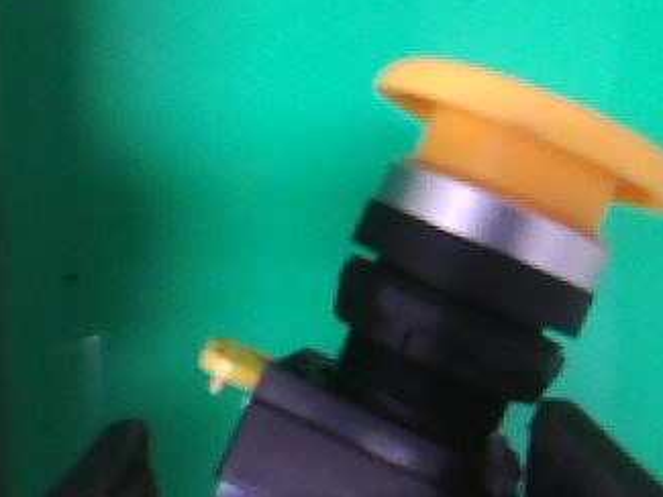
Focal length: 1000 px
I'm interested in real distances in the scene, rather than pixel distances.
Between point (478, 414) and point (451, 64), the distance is 3.9 centimeters.
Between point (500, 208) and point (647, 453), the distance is 10.0 centimeters.
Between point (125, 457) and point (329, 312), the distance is 7.9 centimeters.
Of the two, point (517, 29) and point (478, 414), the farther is point (517, 29).
